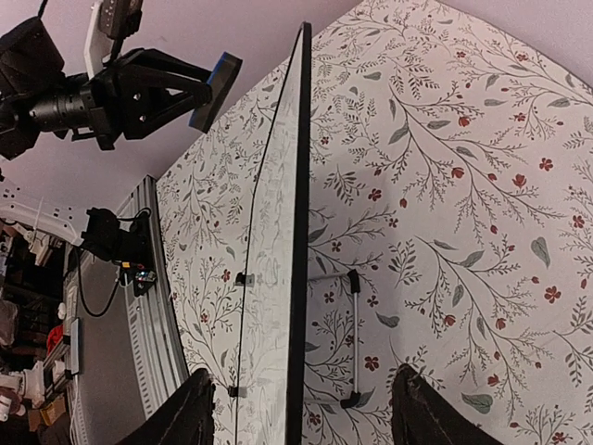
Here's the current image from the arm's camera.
1. Give the depth of the board seen at (x=298, y=184) relative to the camera. (in centimeters)
13.8 cm
2. Quick one: the spot at pixel (x=506, y=161) or the spot at pixel (x=549, y=363), which is farther out from the camera?
the spot at pixel (x=506, y=161)
3. Let me know the depth of the eraser seen at (x=215, y=88). (in centimeters)
23.6 cm
4. is the spot at pixel (x=43, y=347) nearer to camera compared to the spot at pixel (x=458, y=155)
no
5. Depth estimate for the spot at pixel (x=145, y=327), please. (in centimeters)
53.2 cm
6. I'd like the distance from the camera to the spot at pixel (x=168, y=238). (in centimeters)
58.9 cm
7. What's the distance to the spot at pixel (x=132, y=74) from the camera position (centimeters)?
21.1 cm
8. How far would I have to move to get from the board seen at (x=298, y=184) to the spot at pixel (x=506, y=161) in a straight line (centimeters)?
28.9 cm
